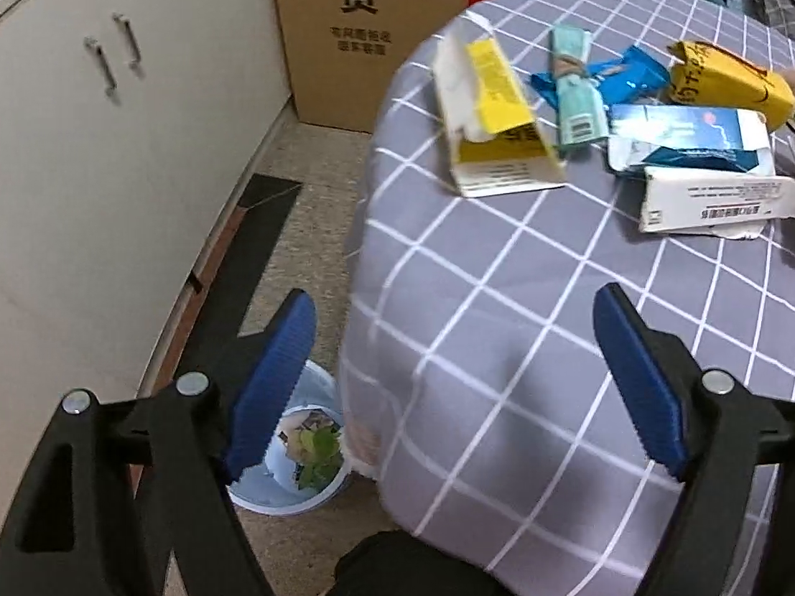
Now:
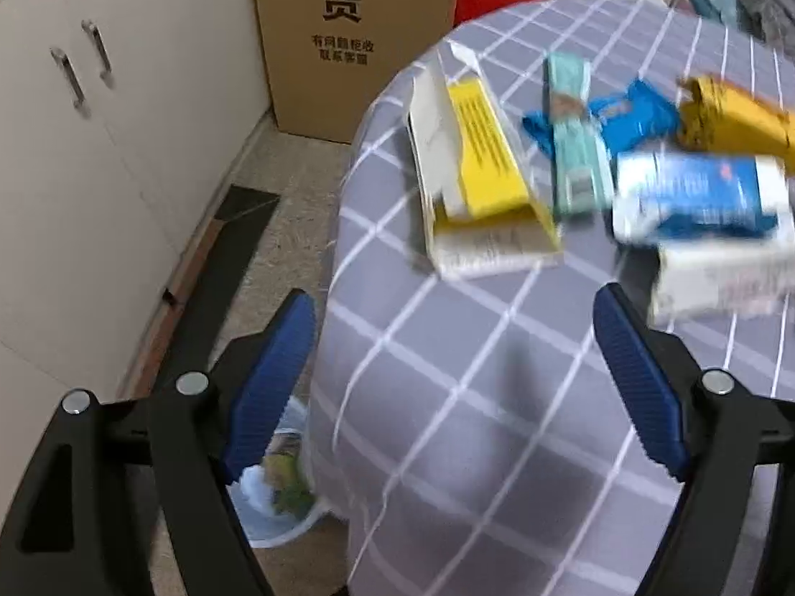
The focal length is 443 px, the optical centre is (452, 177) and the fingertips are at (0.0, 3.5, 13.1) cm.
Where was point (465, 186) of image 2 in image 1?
[483, 114]
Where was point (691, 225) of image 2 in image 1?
[677, 158]
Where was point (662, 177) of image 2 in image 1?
[652, 123]
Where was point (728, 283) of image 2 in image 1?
[711, 204]
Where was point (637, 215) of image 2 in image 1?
[630, 151]
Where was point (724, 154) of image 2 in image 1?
[709, 106]
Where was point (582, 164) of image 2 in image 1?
[581, 111]
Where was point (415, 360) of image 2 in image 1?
[443, 261]
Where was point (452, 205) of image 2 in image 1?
[472, 130]
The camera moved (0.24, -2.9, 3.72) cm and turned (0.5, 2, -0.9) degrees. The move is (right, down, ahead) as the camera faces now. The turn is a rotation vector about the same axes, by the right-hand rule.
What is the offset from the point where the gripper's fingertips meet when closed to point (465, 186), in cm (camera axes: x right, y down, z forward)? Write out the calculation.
Same point in image 1: (483, 114)
Lens distortion: small
Corrected for the turn = (483, 114) rotated by (-0.5, -2, 0.9) degrees = (468, 118)
Shift in y = 118 - 186 = -68 px
Pixels from centre = 118 - 177 = -59 px
Depth = (focal length * move down - pixels from centre * move ahead) / shift = (443 * (-2.9) - (-59) * 3.72) / (-68) = (-1284.7 - (-219.48)) / (-68) = -1065.22 / (-68) = 15.7 cm
Right of the camera = (x - centre x) * depth / focal length = (465 - 452) * 15.7 / 443 = 0.5 cm
Down from the camera = (y - centre y) * depth / focal length = (186 - 177) * 15.7 / 443 = 0.3 cm
Offset = (right, down, depth) - fingertips = (0.5, 0.3, 15.7) - (0.0, 3.5, 13.1) = (0.5, -3.2, 2.6) cm
Would closing now pinch that exact spot? no
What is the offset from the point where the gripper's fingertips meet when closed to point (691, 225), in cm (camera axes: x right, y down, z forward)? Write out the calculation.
Same point in image 1: (677, 158)
Lens distortion: too large to triangulate
Estimated depth ≈ 19.0 cm
Right of the camera ≈ 11.5 cm
Down from the camera ≈ 2.3 cm
Offset = (right, down, depth) - fingertips = (11.5, 2.3, 19.0) - (0.0, 3.5, 13.1) = (11.5, -1.2, 5.9) cm
Would closing now pinch that exact spot? no
